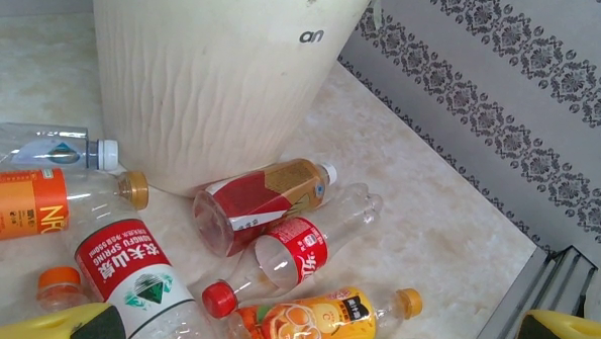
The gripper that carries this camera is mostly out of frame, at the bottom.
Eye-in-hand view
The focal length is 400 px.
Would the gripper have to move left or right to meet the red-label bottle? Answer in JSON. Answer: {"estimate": "left"}
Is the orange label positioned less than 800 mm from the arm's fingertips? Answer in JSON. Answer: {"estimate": true}
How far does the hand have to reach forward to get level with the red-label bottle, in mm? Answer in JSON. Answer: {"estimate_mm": 245}
